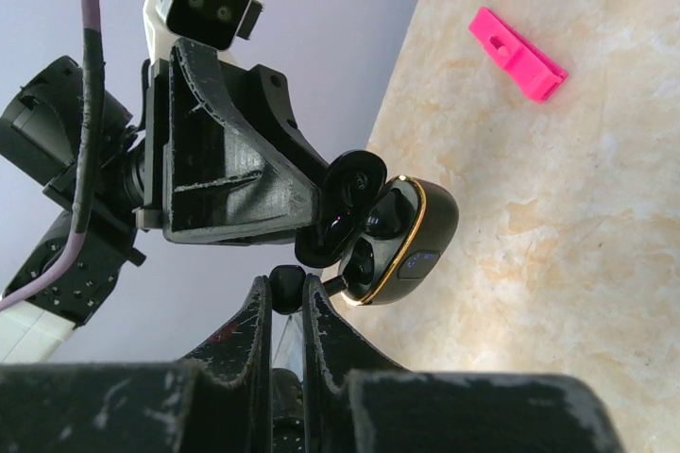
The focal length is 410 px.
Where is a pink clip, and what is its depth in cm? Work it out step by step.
Pixel: (537, 75)
Endpoints: (502, 68), (526, 40)
Size in the image = √((526 − 502)² + (68 − 40)²) = 37 px
Physical size ≈ 3.3 cm
Depth = focal length × physical size ÷ size in the image = 410 × 3.3 ÷ 37 = 36.6 cm
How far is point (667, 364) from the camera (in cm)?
22.5
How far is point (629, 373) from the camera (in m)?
0.241
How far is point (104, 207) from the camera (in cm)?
27.6
